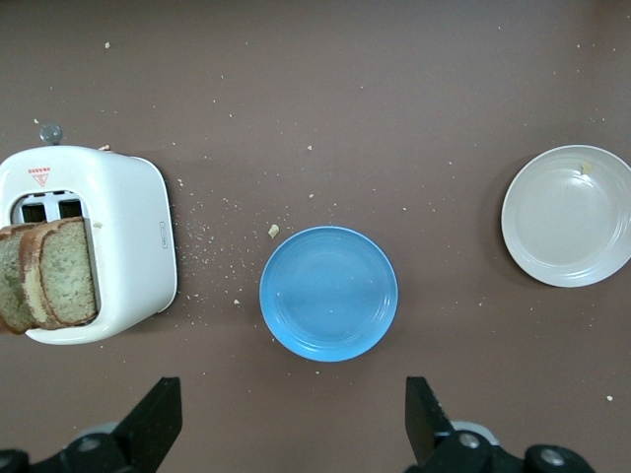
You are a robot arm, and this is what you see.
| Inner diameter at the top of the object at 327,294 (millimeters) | 184 |
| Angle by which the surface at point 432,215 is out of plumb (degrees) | 90 |
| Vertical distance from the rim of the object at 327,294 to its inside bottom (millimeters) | 16 |
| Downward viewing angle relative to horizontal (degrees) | 85 |
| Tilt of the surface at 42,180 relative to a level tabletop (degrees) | 5 |
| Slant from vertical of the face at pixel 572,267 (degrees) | 86 |
